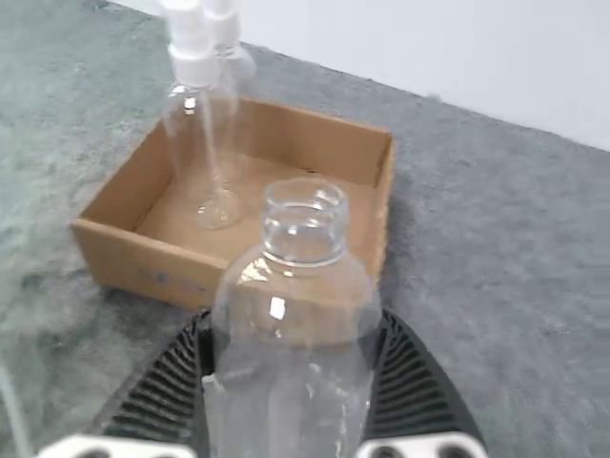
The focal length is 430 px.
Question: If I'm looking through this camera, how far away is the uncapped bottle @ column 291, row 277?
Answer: I'd estimate 10.6 cm.

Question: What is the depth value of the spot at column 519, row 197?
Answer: It's roughly 36.8 cm from the lens.

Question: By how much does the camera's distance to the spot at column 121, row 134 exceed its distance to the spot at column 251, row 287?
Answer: Just about 24.6 cm.

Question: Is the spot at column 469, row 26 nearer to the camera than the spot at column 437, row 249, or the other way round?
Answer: The spot at column 437, row 249, by the look of it.

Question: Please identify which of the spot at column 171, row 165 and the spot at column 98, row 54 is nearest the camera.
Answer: It's the spot at column 171, row 165.

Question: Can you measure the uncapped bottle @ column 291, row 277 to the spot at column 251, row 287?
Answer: They're about 1.1 cm apart.

